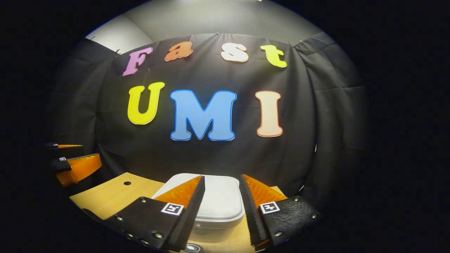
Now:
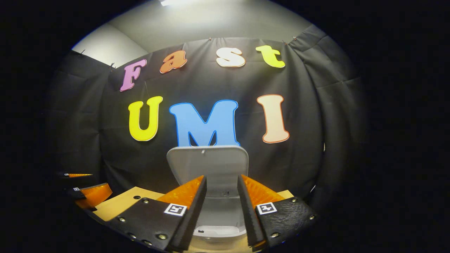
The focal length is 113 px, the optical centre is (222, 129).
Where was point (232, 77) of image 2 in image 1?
[234, 71]
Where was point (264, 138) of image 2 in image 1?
[258, 131]
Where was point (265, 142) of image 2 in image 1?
[259, 135]
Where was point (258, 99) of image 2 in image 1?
[257, 94]
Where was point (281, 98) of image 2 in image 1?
[279, 96]
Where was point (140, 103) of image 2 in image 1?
[142, 88]
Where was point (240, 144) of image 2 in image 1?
[235, 134]
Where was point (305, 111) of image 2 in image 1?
[300, 111]
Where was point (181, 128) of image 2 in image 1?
[179, 114]
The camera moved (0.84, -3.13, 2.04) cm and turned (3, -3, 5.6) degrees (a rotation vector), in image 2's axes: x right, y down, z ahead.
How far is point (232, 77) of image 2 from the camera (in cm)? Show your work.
Match in image 1: (234, 71)
Lens distortion: too large to triangulate
Estimated depth: about 56.5 cm
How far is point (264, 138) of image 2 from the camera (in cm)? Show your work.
Match in image 1: (258, 131)
Lens distortion: small
Without the rotation = (258, 131) rotated by (-3, 3, -5.6) degrees = (265, 133)
Shift in y = 133 - 138 = -5 px, too small to triangulate
Estimated depth: about 56.4 cm
